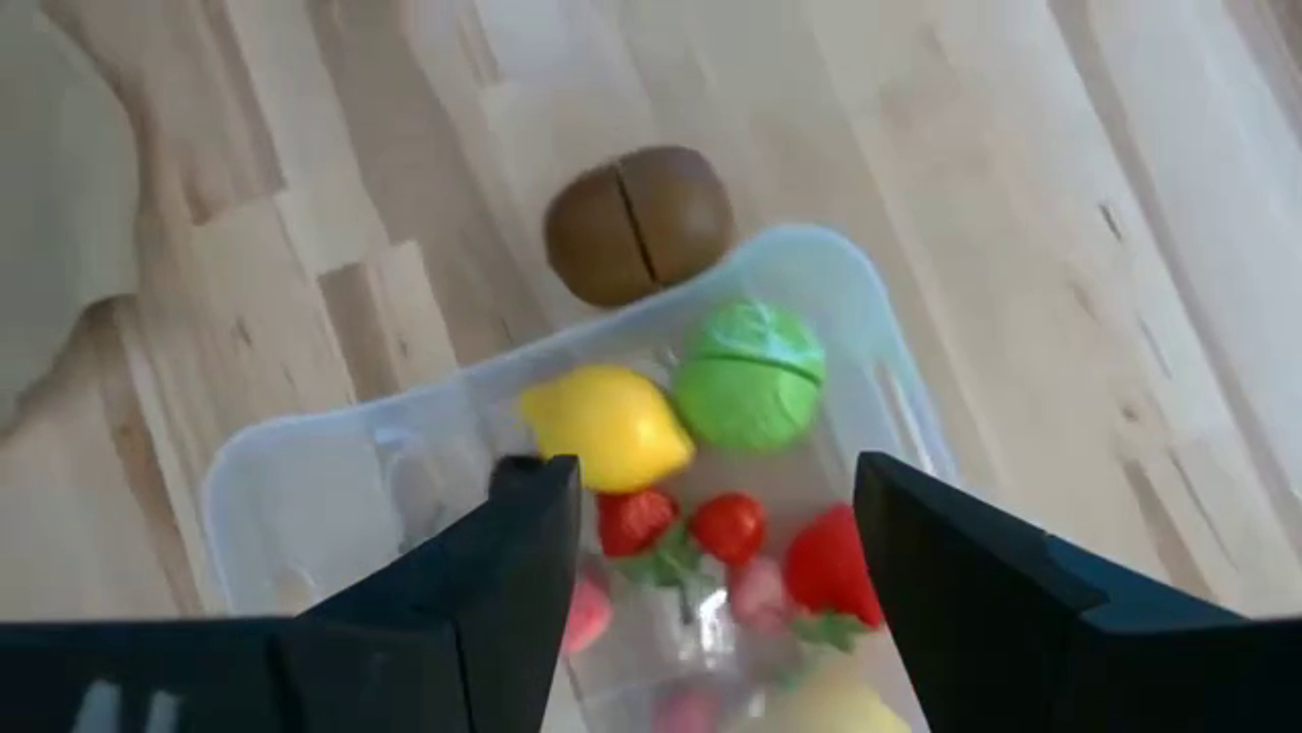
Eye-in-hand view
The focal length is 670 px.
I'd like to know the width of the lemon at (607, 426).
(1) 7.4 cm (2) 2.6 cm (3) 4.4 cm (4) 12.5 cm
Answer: (3)
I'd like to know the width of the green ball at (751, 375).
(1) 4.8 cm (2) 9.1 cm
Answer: (1)
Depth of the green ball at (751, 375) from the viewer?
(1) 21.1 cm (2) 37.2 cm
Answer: (1)
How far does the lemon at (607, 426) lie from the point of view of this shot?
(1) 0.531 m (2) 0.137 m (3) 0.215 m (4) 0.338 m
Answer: (3)
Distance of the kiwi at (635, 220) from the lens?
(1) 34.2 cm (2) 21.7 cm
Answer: (2)
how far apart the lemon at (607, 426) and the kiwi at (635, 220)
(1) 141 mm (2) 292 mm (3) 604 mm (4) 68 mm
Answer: (4)
